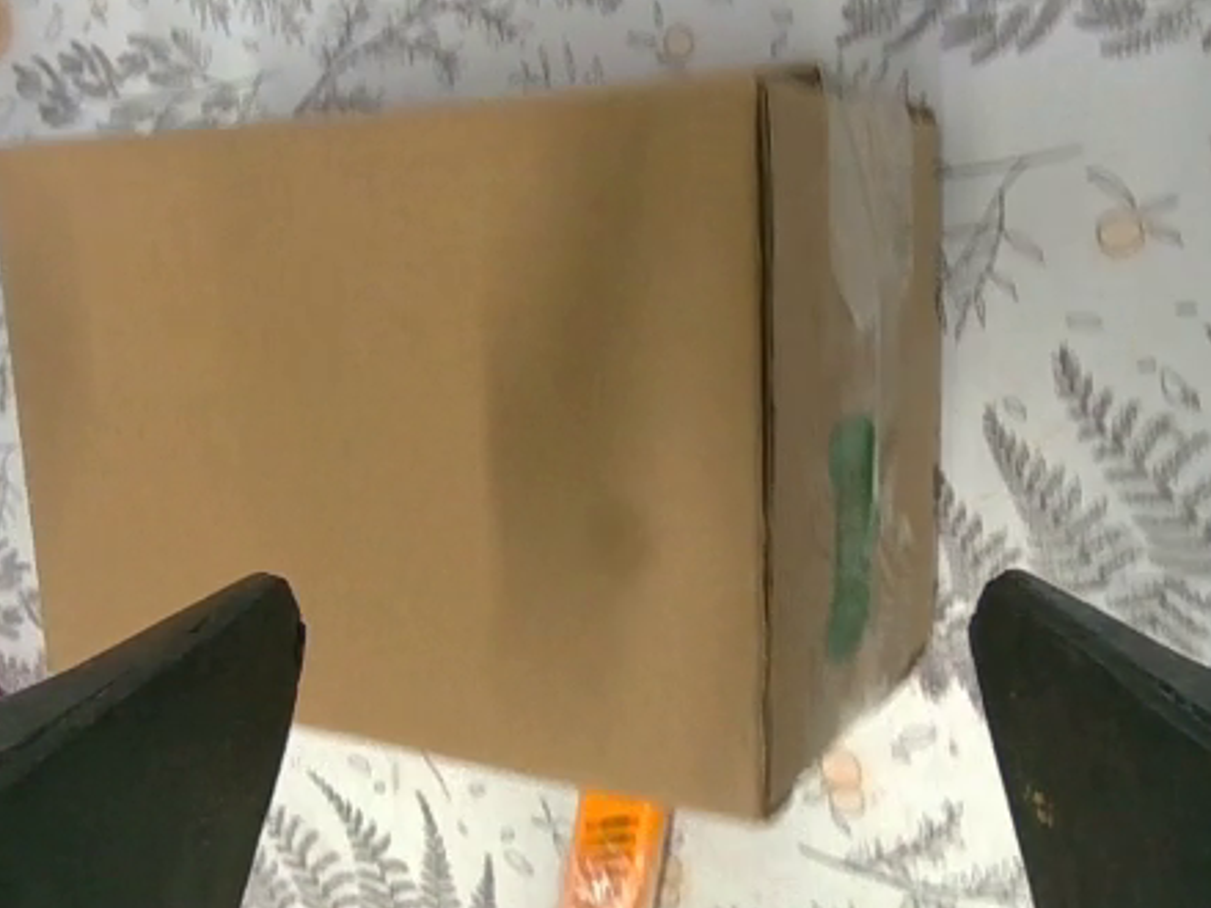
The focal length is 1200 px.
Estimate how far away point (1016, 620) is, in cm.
13.4
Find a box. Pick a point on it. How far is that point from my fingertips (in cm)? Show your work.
Where the fingertips would meet: at (634, 597), depth ≈ 14.9 cm
Box: at (480, 361), depth ≈ 19.8 cm
Forward = object depth - fingertip depth = 19.8 - 14.9 = 4.9 cm
Right of the fingertips ≈ -2.6 cm
Down from the fingertips ≈ -3.3 cm
Straight-line distance = sqrt(forward^2 + right^2 + down^2) = sqrt(4.9^2 + (-2.6)^2 + (-3.3)^2) = 6.5 cm
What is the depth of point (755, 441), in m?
0.177
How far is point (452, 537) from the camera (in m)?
0.208
